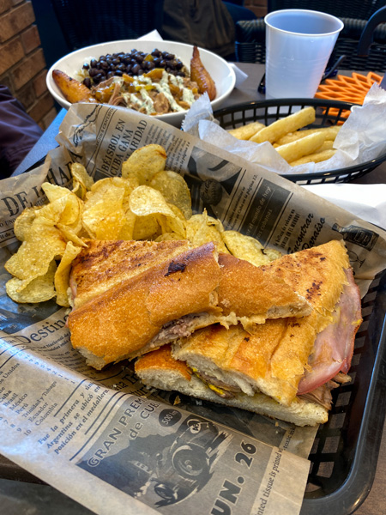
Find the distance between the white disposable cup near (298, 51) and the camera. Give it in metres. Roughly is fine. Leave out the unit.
0.50
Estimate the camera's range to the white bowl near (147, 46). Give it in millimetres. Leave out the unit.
686
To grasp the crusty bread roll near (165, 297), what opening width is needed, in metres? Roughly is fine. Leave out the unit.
0.07
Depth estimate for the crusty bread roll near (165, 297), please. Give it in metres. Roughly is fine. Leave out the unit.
0.33
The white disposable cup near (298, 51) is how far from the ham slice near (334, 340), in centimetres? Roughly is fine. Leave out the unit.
31
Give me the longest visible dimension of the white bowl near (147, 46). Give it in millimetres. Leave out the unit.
229
